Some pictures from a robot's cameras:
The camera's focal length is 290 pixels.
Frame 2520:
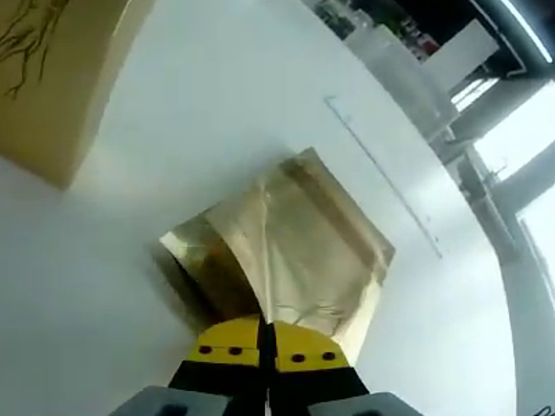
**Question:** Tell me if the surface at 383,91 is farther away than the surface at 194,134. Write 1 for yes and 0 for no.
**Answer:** 1

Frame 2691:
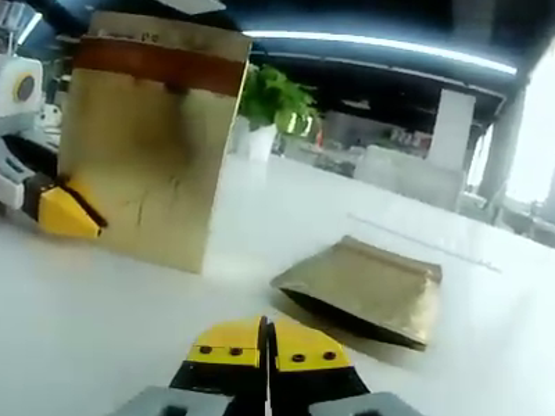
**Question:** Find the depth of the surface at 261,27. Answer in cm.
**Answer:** 398.0 centimetres

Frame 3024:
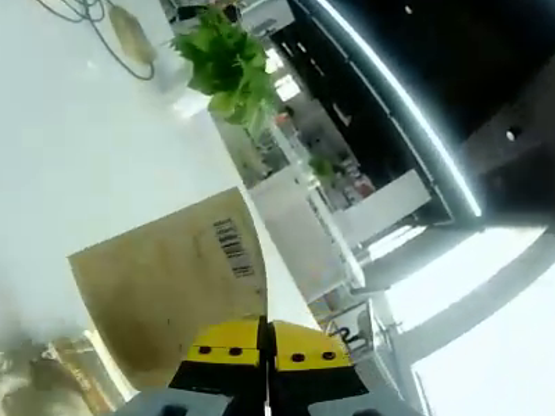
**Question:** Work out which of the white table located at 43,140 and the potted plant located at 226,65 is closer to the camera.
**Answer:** the white table

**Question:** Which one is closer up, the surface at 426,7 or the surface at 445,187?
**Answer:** the surface at 426,7

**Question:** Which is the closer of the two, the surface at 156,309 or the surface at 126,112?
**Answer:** the surface at 156,309

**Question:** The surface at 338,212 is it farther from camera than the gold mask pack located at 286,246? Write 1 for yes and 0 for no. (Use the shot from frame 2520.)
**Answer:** 1

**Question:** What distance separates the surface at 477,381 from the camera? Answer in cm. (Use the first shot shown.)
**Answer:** 28.0 centimetres

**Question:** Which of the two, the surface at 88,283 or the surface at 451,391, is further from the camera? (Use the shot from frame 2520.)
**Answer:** the surface at 451,391

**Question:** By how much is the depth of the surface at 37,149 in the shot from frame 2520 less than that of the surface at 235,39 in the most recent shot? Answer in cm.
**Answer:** 55.6 centimetres

